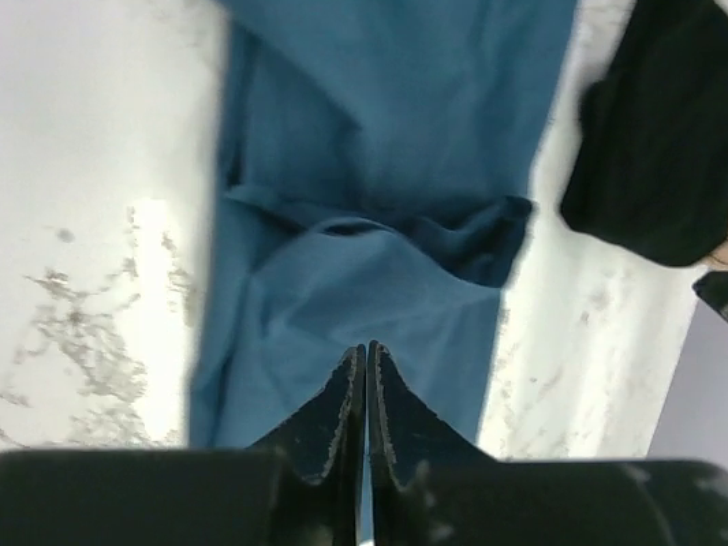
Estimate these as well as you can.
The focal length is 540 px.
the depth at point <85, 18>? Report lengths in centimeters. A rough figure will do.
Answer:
Approximately 19 centimeters.
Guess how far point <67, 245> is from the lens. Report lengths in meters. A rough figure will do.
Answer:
Approximately 0.21 meters.
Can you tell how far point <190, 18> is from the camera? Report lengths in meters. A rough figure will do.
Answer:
Approximately 0.21 meters.
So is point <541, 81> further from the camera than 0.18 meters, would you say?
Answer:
Yes.
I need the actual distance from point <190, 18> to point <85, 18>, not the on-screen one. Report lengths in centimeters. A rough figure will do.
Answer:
Approximately 4 centimeters.
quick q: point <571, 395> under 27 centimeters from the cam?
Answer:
No.
